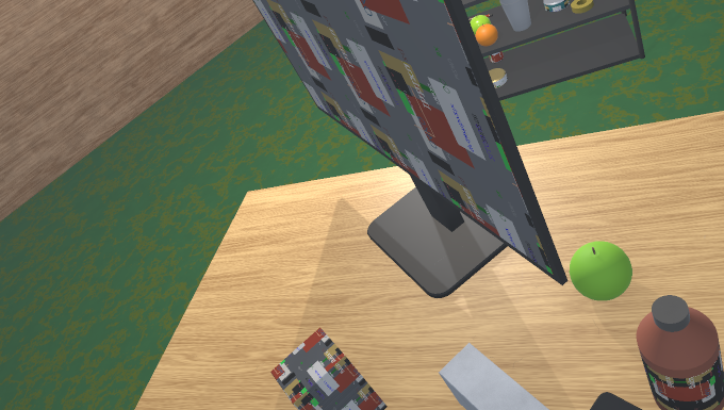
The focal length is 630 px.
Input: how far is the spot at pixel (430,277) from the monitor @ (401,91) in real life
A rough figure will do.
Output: 32 centimetres
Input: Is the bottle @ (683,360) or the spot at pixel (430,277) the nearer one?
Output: the bottle @ (683,360)
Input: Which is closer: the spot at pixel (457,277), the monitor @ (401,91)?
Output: the monitor @ (401,91)
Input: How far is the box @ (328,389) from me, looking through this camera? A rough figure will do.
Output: 71 centimetres
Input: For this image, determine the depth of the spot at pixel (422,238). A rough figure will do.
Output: 94 centimetres
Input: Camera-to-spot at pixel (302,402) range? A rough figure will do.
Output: 70 centimetres
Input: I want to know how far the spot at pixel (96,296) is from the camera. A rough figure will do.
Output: 248 centimetres
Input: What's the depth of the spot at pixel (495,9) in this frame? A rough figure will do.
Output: 227 centimetres
